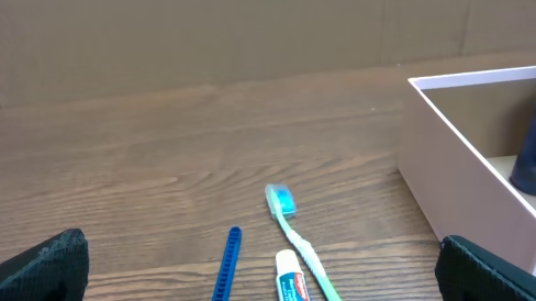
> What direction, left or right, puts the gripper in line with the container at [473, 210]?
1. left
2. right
2
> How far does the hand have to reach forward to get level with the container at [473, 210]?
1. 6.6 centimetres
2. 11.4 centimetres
2
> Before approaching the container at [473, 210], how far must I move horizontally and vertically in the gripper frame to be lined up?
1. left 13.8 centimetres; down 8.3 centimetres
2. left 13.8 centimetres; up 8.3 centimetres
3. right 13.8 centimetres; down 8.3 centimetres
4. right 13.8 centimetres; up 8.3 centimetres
3
